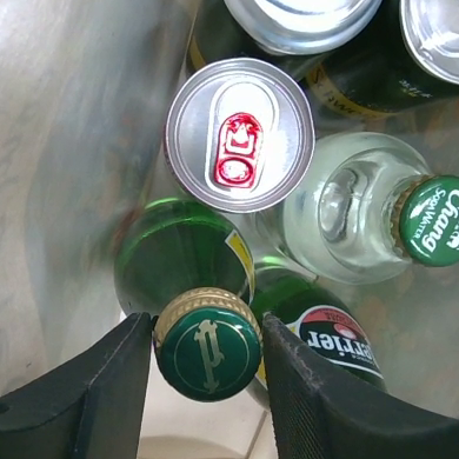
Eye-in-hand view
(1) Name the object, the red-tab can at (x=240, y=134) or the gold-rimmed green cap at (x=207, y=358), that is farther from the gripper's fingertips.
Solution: red-tab can
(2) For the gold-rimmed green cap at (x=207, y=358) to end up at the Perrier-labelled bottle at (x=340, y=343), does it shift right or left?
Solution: right
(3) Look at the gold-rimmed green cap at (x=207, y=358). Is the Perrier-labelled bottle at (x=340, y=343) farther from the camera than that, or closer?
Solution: farther
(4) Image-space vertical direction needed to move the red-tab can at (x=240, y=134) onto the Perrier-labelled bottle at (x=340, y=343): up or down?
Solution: down
